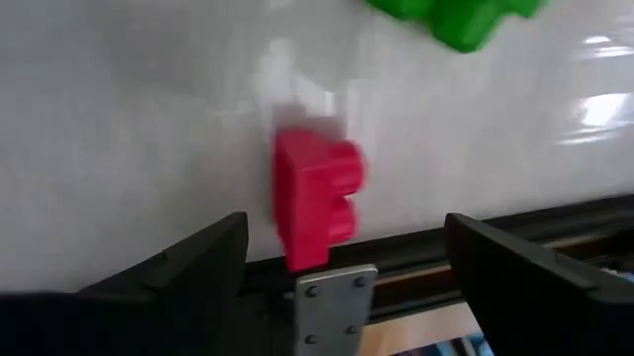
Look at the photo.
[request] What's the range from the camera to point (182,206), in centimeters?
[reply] Approximately 16.2 cm.
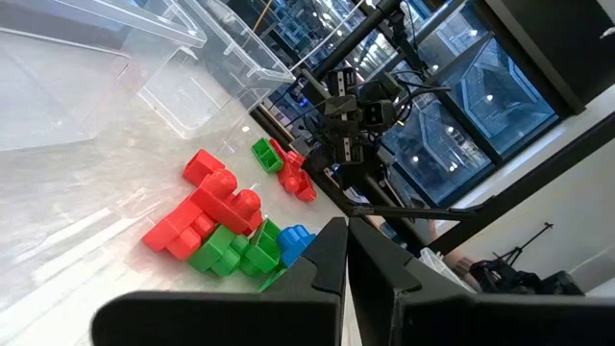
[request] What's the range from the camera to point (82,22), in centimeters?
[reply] Approximately 17.1 cm.
